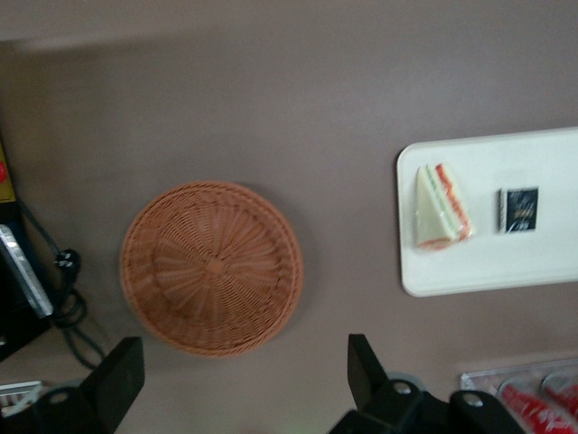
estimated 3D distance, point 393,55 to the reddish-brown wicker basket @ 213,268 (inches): 18.2
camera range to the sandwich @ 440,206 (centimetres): 60.5
